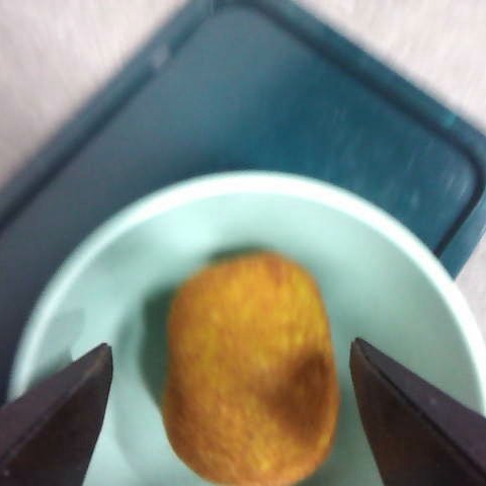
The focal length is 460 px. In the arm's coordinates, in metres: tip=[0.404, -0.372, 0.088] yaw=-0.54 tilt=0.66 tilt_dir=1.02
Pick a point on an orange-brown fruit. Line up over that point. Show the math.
Orange-brown fruit: pixel (251, 369)
Spot straight below the gripper: (237, 356)
Error right in the image ≈ 0.004 m
Error up in the image ≈ -0.005 m
Image right, in the arm's axes = (cos(yaw), sin(yaw)) = (cos(-0.54), sin(-0.54)) = (0.858, -0.514)
Image up, in the arm's axes = (-sin(yaw), cos(yaw)) = (0.514, 0.858)
Move = error right · image right + error up · image up = 0.004 · (0.858, -0.514) + (-0.005) · (0.514, 0.858) = (0.001, -0.006) m
Target = tip + move = (0.404, -0.372) + (0.001, -0.006) = (0.405, -0.378) m
Length of the move = √(0.001² + (-0.006)²) = 0.006 m
Lined up before moving (within 0.02 m)? 0.006 < 0.02, so yes
